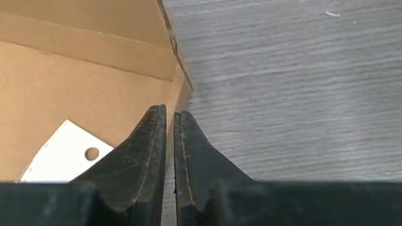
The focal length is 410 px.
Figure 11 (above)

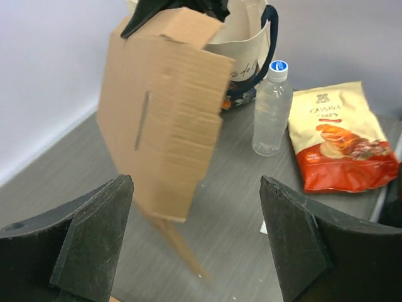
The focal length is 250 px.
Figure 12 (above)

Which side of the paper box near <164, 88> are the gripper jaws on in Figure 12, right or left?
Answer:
right
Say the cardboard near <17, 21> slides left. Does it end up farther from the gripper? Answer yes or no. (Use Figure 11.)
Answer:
yes
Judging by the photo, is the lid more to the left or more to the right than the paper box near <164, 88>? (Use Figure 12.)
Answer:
right
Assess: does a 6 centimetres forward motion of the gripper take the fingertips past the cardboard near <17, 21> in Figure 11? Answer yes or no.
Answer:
no
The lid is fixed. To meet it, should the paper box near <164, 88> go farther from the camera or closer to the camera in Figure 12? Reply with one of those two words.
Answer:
farther
